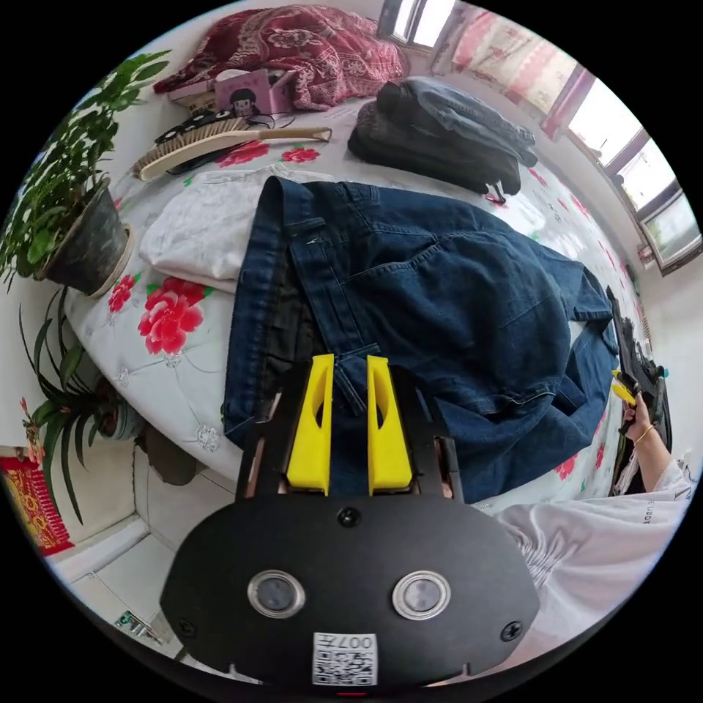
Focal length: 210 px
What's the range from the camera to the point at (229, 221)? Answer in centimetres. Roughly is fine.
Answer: Roughly 25 cm.
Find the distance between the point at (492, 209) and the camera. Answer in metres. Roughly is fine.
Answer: Roughly 0.39 m.
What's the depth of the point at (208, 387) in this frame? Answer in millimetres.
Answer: Roughly 242 mm.
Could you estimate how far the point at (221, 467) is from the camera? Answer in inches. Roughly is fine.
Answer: Roughly 9 in.
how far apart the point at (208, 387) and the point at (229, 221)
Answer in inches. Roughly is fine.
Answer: Roughly 10 in.
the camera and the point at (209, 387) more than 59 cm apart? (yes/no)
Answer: No.
